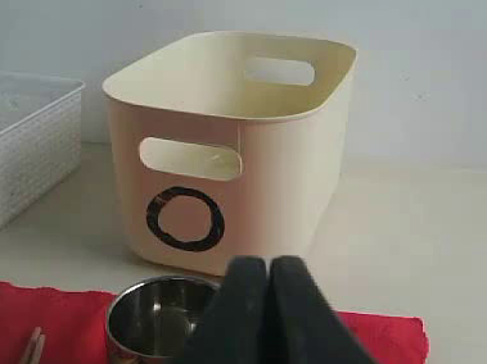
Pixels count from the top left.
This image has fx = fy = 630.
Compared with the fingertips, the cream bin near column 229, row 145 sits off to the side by 0.02 metres left.
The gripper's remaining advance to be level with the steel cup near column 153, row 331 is 0.20 metres.
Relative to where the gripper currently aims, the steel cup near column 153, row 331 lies 0.06 metres left and 0.16 metres down.
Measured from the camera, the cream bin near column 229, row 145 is 0.45 metres away.
